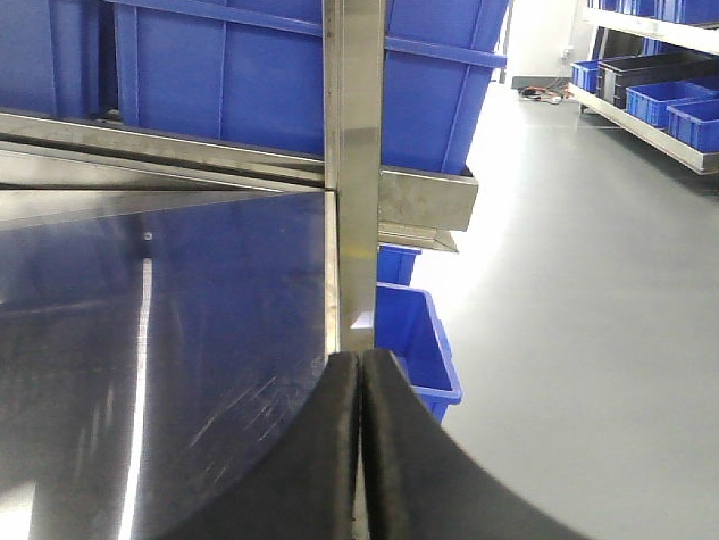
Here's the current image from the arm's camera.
At what distance from the camera does the surface at x=82, y=378 appear?
Answer:
About 13.7 in.
Looking at this photo, what's the depth of the surface at x=219, y=266?
Answer:
About 19.3 in.
The surface at x=211, y=251 and the surface at x=549, y=500: which one is nearer to the camera?
Answer:
The surface at x=211, y=251.
Can you tell how far the surface at x=23, y=416 is from the camera?
Answer:
About 12.5 in.
What's the range from the camera to the surface at x=389, y=19?
Answer:
About 25.7 in.
Can you measure the surface at x=389, y=19 to the surface at x=23, y=416?
Answer:
About 21.6 in.
